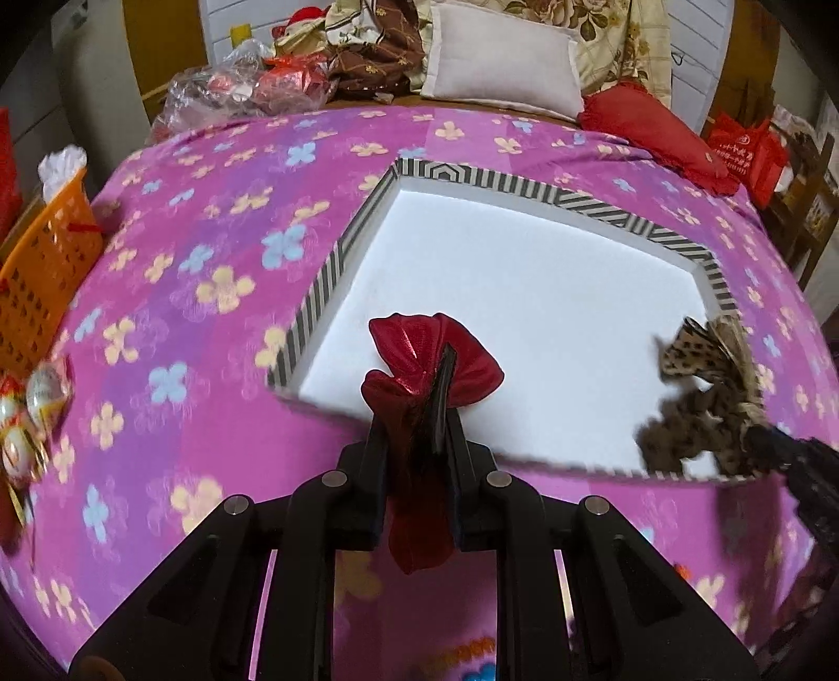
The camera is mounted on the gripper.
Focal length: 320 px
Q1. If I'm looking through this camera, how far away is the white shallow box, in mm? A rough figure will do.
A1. The depth of the white shallow box is 218 millimetres.

